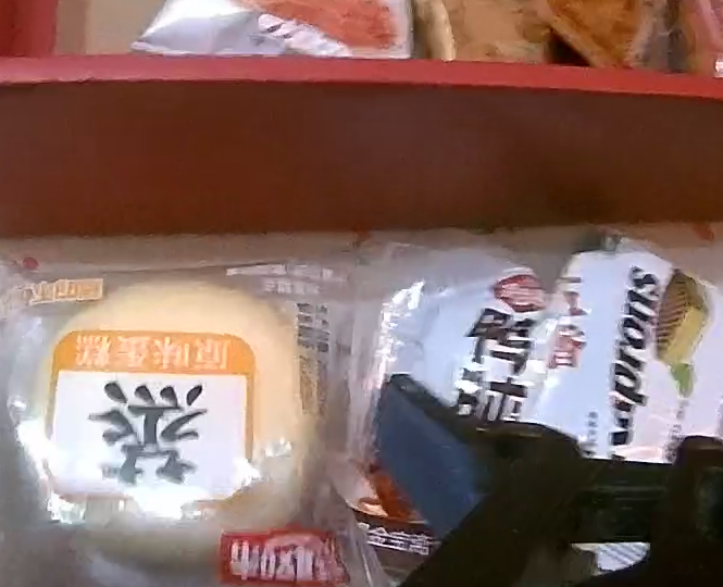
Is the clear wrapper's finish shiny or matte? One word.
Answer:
shiny
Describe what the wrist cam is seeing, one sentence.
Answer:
A dark gripper reaches over packaged snacks, including a round pale cake in a clear wrapper, with a red divider and more food packs behind it.
Can you tell how far the red box @ x=443, y=153 is from the camera in centimeters?
Answer:
17.0
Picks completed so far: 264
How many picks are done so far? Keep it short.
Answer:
264 picks
From where the camera stands, is the spot at pixel x=717, y=205 or the spot at pixel x=167, y=170 closer?
Answer:
spot at pixel x=167, y=170
Who's farther from the camera here, the spot at pixel x=443, y=292 or the wrapped round cake @ x=171, y=414?
Answer:
spot at pixel x=443, y=292
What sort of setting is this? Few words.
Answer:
Red-edged bins of packaged snacks
Tell me the distance from the viewpoint to the spot at pixel x=676, y=119. Measure in centimeters.
Answer:
16.7
